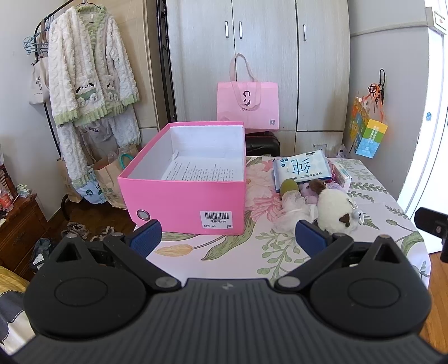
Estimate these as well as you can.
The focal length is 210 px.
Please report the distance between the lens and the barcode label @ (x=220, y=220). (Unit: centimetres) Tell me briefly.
The depth is 32.3 centimeters.
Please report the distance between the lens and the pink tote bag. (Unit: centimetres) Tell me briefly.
The depth is 100.8 centimeters.
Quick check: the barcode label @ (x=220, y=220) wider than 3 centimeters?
Yes.
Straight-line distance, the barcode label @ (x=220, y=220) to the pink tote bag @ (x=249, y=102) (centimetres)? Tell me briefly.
I'd say 81.7 centimeters.
